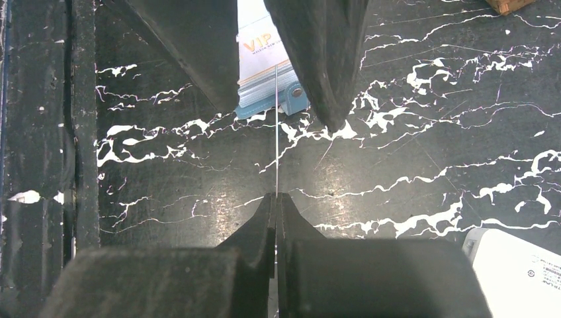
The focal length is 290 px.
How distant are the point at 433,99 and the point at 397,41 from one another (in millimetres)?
67

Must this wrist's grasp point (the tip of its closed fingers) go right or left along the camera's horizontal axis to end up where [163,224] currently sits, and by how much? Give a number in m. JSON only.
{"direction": "left", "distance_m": 0.106}

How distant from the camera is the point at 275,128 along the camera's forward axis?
0.272 m

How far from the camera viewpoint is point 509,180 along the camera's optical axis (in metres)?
0.250

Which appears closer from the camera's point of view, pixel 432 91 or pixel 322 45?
pixel 322 45

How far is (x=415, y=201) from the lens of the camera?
0.827 feet

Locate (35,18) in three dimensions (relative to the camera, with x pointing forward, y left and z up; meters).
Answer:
(0.314, 0.271, 0.158)

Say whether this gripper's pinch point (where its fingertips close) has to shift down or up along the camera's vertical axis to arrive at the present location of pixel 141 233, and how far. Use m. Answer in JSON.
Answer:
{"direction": "down", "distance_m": 0.047}

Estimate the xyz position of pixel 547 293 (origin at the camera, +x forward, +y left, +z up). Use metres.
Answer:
(0.212, -0.199, -0.098)

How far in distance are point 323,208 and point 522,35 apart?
0.832 feet

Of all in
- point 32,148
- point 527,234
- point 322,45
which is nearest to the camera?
point 322,45

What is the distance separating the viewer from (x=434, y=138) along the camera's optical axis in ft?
0.855

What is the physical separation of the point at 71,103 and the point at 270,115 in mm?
209

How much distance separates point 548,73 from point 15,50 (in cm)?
53.9

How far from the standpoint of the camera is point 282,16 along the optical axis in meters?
0.075

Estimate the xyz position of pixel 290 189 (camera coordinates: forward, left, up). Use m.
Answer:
(0.261, -0.008, -0.025)

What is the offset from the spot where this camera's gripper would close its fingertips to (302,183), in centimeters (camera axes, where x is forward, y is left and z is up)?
(11.2, -2.1, -0.1)

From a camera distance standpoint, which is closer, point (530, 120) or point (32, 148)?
point (530, 120)

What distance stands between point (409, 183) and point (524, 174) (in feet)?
0.330

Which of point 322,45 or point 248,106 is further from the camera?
point 248,106

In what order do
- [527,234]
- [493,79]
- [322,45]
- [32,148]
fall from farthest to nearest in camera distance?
[32,148] → [493,79] → [527,234] → [322,45]

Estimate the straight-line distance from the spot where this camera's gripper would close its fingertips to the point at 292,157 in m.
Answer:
0.120

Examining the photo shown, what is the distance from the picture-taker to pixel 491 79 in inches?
10.51

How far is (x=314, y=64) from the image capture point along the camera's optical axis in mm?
83

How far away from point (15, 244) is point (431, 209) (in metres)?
0.387

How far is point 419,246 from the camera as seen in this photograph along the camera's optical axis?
0.111ft

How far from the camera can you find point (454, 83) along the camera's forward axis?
10.57 inches
